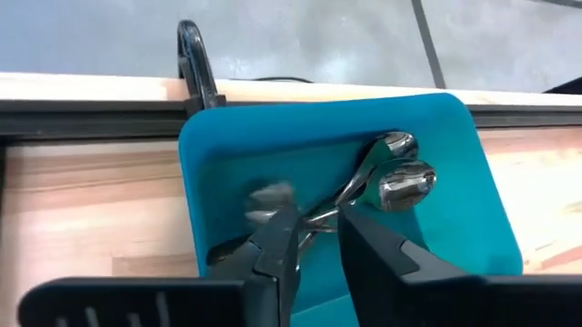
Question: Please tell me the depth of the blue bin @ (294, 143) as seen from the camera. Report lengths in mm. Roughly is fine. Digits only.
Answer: 207

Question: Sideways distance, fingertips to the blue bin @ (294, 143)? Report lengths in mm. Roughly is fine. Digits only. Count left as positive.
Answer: +10

